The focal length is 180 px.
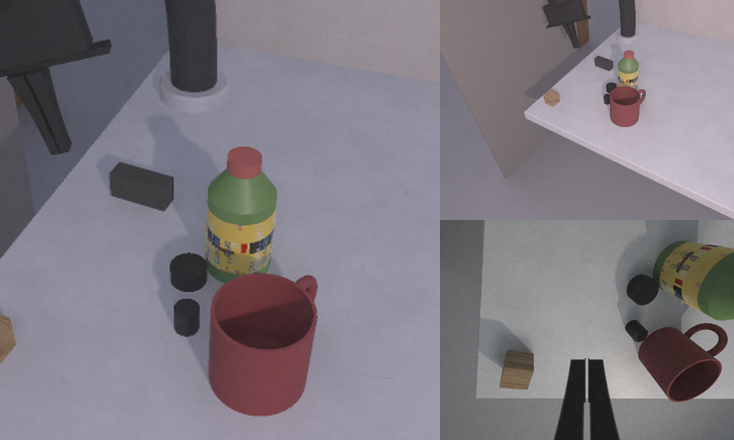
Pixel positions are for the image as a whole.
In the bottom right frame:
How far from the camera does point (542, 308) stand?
21.5cm

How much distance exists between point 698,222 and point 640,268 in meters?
0.081

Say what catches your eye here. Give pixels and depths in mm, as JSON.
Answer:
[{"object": "mug", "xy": [678, 356], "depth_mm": 234}, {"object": "block", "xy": [517, 370], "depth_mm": 212}, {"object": "cap", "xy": [642, 289], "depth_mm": 217}, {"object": "bottle", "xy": [702, 277], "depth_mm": 161}]

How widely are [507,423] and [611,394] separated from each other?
1.225 meters

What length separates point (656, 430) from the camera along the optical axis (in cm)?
192.3

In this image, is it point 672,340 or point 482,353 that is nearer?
point 482,353

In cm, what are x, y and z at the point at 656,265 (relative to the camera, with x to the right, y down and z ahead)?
(8.4, -7.9, 22.0)

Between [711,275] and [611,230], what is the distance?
106 mm

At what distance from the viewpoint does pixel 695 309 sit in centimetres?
28.1

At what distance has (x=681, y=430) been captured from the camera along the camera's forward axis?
82.59 inches

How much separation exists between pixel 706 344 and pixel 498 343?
350 millimetres

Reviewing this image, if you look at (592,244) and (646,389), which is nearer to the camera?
(592,244)

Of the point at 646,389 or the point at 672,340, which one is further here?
the point at 646,389

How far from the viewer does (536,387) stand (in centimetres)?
28.0

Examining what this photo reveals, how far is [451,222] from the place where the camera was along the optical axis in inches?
24.56

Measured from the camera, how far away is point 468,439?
1.239 meters

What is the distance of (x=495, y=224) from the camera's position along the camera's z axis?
0.162 metres

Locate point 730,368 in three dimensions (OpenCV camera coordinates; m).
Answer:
(0.319, 0.086, 0.402)
